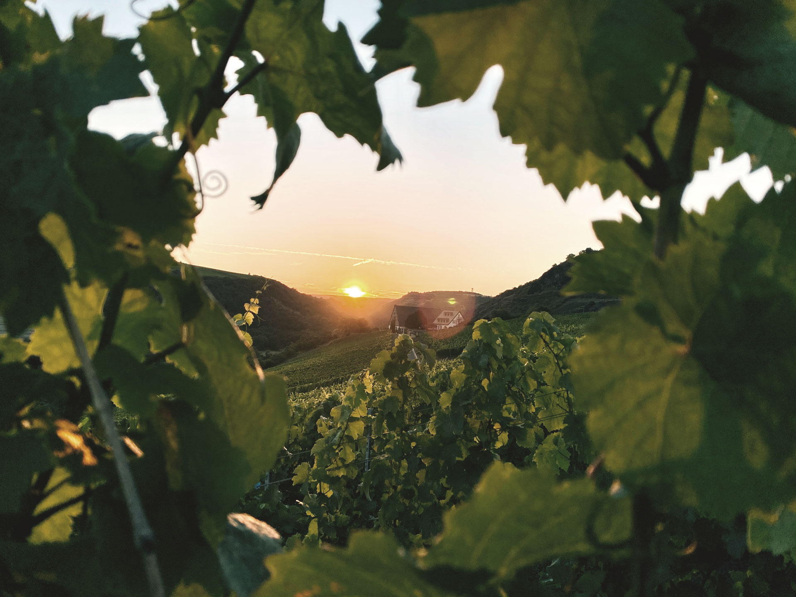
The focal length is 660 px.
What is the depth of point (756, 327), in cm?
32.2
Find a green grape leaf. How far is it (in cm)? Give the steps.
Pixel: (218, 413)
Opposite edges: (192, 270), (220, 537)
Apparent span = √((220 - 192)² + (537 - 270)²) = 268 px
Physical span ≈ 13.7 cm
Depth = focal length × physical span / apparent span = 660 × 13.7 / 268 = 33.7 cm
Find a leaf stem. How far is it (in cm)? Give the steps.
Pixel: (680, 165)
Opposite edges: (661, 257), (699, 72)
Apparent span = √((699 - 661)² + (257 - 72)²) = 189 px
Physical span ≈ 9.3 cm
Depth = focal length × physical span / apparent span = 660 × 9.3 / 189 = 32.5 cm
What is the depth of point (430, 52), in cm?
32.8
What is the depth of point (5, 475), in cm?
33.8
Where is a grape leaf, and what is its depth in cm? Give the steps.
Pixel: (527, 521)
Opposite edges: (429, 550), (629, 505)
Apparent span = √((629 - 429)² + (550 - 505)²) = 205 px
Physical span ≈ 10.0 cm
Depth = focal length × physical span / apparent span = 660 × 10.0 / 205 = 32.2 cm
